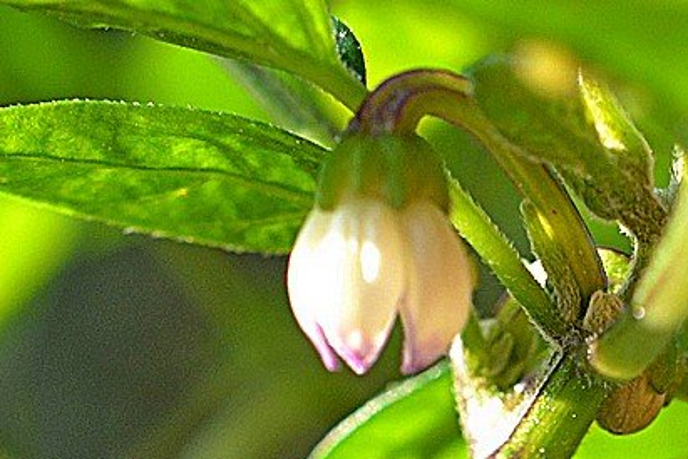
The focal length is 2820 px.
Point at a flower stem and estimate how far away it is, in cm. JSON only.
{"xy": [516, 165], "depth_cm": 14.5}
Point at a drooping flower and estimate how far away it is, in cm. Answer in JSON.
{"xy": [380, 257], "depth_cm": 14.3}
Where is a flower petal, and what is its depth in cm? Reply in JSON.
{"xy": [349, 278], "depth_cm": 14.4}
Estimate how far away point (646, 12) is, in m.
0.117
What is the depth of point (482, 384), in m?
0.158
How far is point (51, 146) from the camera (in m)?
0.156
